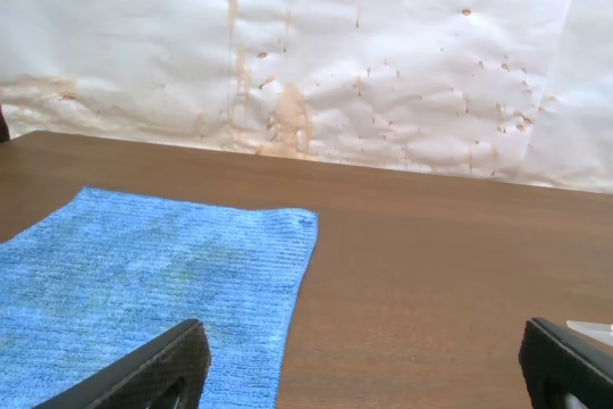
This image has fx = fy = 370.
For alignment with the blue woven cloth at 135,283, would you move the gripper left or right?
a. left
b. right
a
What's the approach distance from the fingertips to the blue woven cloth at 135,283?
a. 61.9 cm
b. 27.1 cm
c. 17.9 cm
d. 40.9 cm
c
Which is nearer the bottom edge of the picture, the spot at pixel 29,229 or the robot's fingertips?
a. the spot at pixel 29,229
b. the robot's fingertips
b
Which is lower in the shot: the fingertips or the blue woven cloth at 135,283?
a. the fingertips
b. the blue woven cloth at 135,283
a
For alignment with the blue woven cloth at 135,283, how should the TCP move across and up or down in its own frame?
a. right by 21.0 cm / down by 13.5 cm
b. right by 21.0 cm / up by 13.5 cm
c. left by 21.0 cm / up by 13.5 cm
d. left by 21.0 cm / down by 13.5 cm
d
